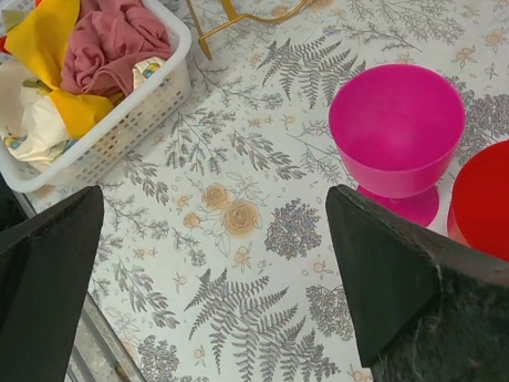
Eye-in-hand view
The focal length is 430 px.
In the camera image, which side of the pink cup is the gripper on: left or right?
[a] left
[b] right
a
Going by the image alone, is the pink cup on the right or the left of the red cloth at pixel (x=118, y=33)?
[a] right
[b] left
a
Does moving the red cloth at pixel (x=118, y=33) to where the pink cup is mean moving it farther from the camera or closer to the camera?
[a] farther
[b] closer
b
